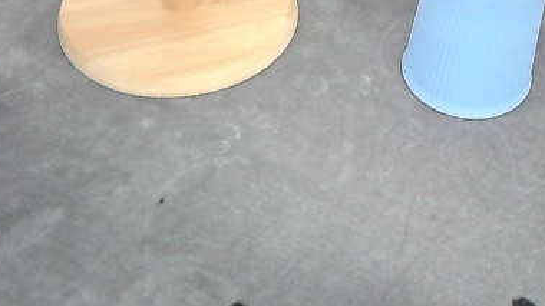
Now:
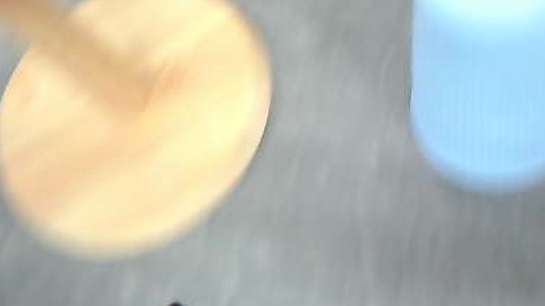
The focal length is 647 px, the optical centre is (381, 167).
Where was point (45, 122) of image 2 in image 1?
out of view
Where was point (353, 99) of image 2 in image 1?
[358, 46]
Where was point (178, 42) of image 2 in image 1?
out of view
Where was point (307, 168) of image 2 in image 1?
[313, 80]
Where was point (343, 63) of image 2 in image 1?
[355, 24]
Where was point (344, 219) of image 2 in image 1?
[335, 117]
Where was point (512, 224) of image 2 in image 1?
[464, 146]
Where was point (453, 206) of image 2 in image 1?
[422, 126]
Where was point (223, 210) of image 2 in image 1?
[238, 91]
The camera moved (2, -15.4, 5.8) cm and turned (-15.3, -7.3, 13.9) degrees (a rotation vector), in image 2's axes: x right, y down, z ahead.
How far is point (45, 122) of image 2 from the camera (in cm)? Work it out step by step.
Same point in image 1: out of view, so can't triangulate
Depth by eye ≈ 34.3 cm
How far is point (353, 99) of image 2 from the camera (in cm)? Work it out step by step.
Same point in image 1: (358, 46)
Lens distortion: small
With the camera's turn undone = (358, 46) rotated by (15.3, 7.3, -13.9) degrees = (389, -146)
Shift in y = -146 - 99 = -245 px
Pixels from centre = -146 - 167 = -313 px
Depth = (focal length * move down - pixels from centre * move ahead) / shift = (647 * (-15.4) - (-313) * 5.8) / (-245) = (-9963.8 - (-1815.4)) / (-245) = -8148.4 / (-245) = 33.3 cm
